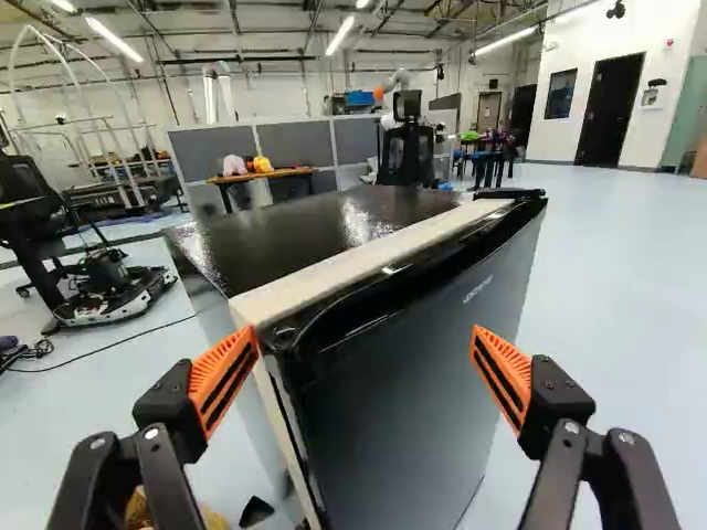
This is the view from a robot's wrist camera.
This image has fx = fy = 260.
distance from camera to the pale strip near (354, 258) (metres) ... 0.231
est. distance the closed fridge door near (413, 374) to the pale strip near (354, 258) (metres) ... 0.121
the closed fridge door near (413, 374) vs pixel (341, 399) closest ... pixel (341, 399)
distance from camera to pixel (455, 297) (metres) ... 0.259
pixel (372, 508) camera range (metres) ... 0.272
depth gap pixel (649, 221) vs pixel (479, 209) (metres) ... 2.135
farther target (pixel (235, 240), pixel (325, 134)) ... pixel (325, 134)
